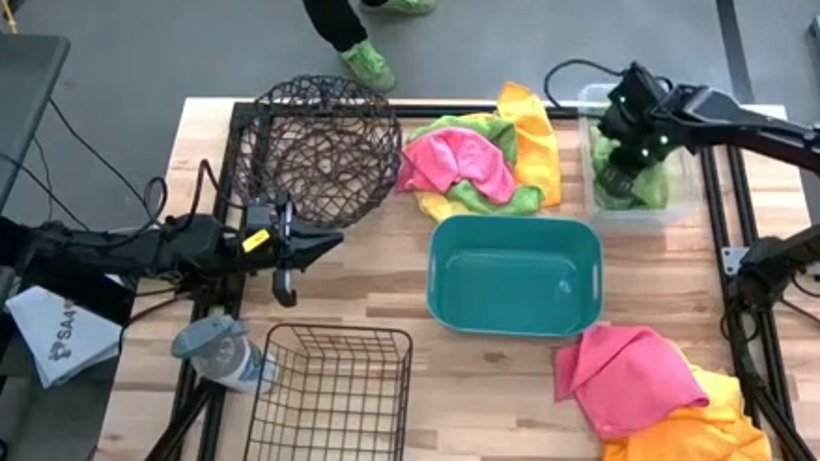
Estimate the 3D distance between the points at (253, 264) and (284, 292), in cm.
8.5
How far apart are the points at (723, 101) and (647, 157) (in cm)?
16.8
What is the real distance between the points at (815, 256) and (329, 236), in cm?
68.3
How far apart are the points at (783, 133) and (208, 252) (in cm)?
75.3
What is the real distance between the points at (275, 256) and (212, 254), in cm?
8.6
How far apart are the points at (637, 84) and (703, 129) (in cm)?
11.8
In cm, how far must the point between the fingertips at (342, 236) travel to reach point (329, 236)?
2.0
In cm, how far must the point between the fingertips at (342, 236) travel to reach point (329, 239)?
2.1
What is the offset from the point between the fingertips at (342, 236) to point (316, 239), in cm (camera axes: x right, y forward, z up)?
-3.5, -1.5, -0.5
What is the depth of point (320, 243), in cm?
87.3
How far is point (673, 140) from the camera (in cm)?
85.2
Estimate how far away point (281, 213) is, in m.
0.909
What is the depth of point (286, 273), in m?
0.822
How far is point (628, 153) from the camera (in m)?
0.952
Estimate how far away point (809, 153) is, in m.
0.696
